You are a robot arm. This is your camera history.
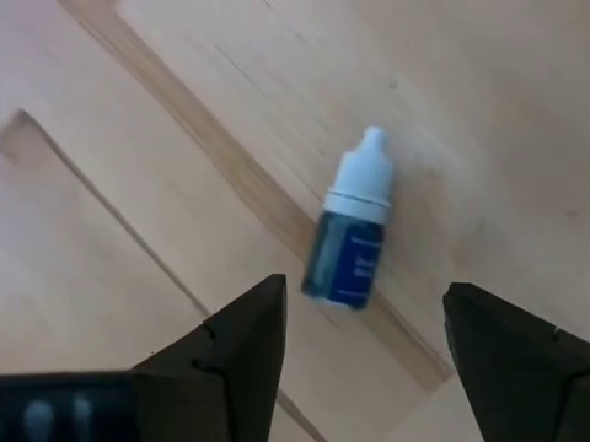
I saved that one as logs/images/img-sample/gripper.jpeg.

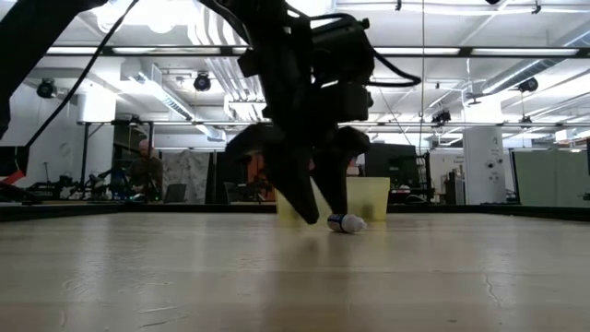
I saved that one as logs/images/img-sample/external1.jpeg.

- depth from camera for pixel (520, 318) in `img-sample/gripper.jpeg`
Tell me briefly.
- The camera is separated from pixel (520, 318) in `img-sample/gripper.jpeg` by 0.076 m.
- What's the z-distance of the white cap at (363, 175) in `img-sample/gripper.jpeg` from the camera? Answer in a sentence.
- The estimated depth of the white cap at (363, 175) in `img-sample/gripper.jpeg` from the camera is 0.102 m.
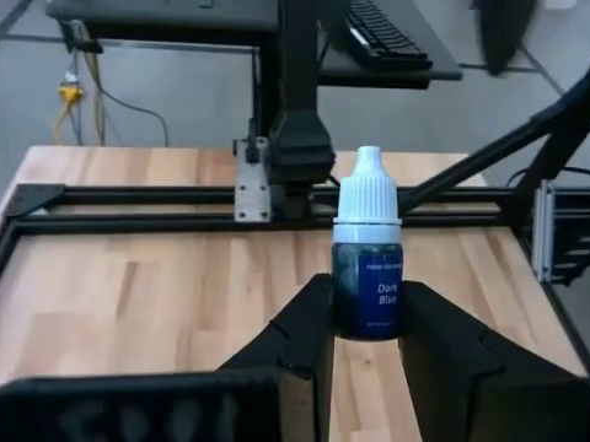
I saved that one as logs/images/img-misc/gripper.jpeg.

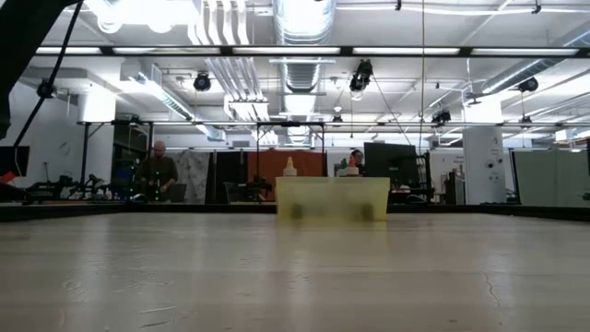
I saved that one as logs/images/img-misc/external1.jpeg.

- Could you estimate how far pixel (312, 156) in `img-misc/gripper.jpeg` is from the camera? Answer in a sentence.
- The distance between the lens and pixel (312, 156) in `img-misc/gripper.jpeg` is 0.487 m.
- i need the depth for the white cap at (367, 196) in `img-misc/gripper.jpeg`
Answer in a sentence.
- The white cap at (367, 196) in `img-misc/gripper.jpeg` appears at a camera distance of 0.099 m.
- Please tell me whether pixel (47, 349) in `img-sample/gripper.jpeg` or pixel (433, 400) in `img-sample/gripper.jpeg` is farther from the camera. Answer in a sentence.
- Of the two, pixel (47, 349) in `img-sample/gripper.jpeg` and pixel (433, 400) in `img-sample/gripper.jpeg`, the farther is pixel (47, 349) in `img-sample/gripper.jpeg`.
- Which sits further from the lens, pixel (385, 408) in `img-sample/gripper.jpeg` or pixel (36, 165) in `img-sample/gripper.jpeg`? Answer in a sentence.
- For pixel (36, 165) in `img-sample/gripper.jpeg` versus pixel (385, 408) in `img-sample/gripper.jpeg`, the deeper object is pixel (36, 165) in `img-sample/gripper.jpeg`.
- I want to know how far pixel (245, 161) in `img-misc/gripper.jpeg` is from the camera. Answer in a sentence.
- The camera sees pixel (245, 161) in `img-misc/gripper.jpeg` at a depth of 0.656 m.
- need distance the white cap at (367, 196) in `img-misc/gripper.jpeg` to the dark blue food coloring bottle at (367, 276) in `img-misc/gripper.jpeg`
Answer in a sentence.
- The estimated distance from the dark blue food coloring bottle at (367, 276) in `img-misc/gripper.jpeg` to the white cap at (367, 196) in `img-misc/gripper.jpeg` is 0.020 m.
